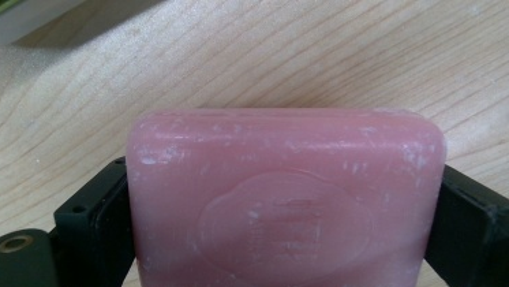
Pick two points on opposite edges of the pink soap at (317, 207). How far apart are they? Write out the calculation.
True size ≈ 7.4 cm
Opposite edges: (131, 207), (434, 207)
Apparent size = 434 − 131 = 303 px
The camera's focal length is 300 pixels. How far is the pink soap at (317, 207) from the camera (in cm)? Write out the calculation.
Depth = focal length × true size ÷ apparent size = 300 × 7.4 ÷ 303 = 7.3 cm
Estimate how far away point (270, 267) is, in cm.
7.5
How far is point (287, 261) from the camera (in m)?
0.07
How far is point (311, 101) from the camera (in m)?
0.11
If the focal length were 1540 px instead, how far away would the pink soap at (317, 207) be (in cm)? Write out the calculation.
Depth = focal length × true size ÷ apparent size = 1540 × 7.4 ÷ 303 = 37.6 cm
